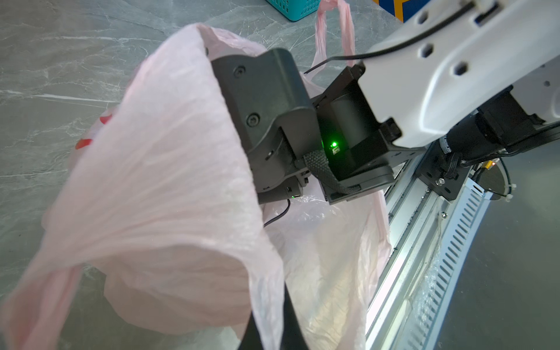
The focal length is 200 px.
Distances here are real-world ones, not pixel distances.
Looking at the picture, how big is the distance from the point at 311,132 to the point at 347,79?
0.180 feet

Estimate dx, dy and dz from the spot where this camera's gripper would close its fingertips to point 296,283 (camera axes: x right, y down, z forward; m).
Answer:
(0.029, 0.077, 0.146)

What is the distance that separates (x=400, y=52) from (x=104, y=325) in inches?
13.41

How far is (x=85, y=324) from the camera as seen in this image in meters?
0.209

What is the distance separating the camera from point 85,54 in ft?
1.090

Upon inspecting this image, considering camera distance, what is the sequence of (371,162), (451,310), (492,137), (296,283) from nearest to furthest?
(371,162)
(296,283)
(451,310)
(492,137)

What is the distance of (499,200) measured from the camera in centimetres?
33.9

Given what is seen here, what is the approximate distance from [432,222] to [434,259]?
51 mm

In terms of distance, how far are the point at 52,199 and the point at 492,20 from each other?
1.335 feet

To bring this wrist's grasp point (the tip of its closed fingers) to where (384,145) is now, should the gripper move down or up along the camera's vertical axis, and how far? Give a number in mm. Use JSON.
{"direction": "up", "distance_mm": 64}

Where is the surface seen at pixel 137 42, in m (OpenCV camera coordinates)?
(-0.247, -0.220, 0.357)

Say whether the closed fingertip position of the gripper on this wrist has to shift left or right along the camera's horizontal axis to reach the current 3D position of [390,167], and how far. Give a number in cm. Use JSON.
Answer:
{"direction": "right", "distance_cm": 7.8}

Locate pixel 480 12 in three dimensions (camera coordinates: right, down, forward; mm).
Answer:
(77, -55, 72)

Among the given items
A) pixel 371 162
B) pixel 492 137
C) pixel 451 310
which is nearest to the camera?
pixel 371 162

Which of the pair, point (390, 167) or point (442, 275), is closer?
point (390, 167)

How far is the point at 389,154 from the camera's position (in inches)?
4.38

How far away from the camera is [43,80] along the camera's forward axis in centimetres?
30.4

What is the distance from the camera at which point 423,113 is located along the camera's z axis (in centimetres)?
9.0

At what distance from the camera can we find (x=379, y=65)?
0.106 metres

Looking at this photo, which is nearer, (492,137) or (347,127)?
(347,127)

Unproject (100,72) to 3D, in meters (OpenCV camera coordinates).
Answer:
(-0.285, -0.152, 0.323)

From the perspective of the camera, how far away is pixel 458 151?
0.333 metres

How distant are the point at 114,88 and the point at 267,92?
1.171 ft

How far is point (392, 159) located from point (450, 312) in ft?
0.934

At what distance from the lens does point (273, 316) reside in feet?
0.215

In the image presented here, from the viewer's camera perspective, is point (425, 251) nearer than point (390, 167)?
No

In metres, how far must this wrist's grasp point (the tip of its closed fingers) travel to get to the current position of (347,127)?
0.096
